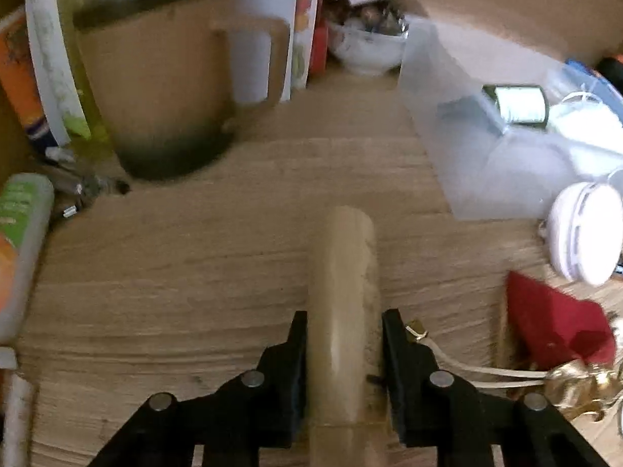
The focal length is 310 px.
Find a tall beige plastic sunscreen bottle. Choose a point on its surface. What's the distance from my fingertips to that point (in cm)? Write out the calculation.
Where the fingertips would meet: pixel (347, 322), depth ≈ 13.1 cm
Tall beige plastic sunscreen bottle: pixel (345, 345), depth ≈ 9.0 cm
Ahead = object depth - fingertip depth = 9.0 - 13.1 = -4.1 cm
Right of the fingertips ≈ 0.0 cm
Down from the fingertips ≈ -0.3 cm
Distance = sqrt(ahead^2 + right^2 + down^2) = sqrt((-4.1)^2 + 0.0^2 + (-0.3)^2) = 4.1 cm
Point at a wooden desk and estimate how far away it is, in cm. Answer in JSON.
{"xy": [197, 279], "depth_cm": 13.9}
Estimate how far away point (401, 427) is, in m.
0.065
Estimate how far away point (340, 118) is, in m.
0.223
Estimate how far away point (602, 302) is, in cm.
16.5
